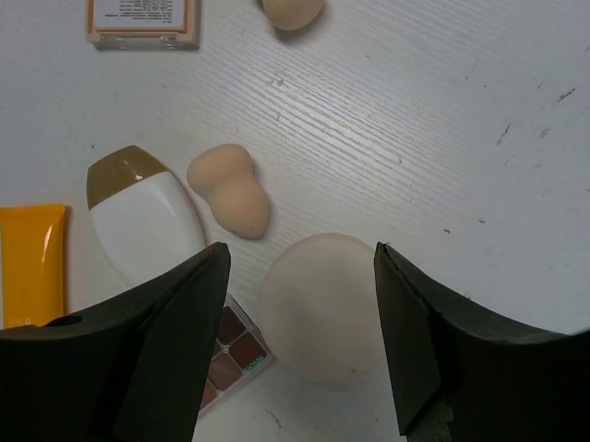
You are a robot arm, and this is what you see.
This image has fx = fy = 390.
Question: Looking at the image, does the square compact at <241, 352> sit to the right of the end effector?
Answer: no

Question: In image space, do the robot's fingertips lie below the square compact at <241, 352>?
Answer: no

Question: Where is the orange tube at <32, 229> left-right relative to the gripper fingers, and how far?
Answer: left by 6.9 inches

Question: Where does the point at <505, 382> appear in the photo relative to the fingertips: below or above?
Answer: below

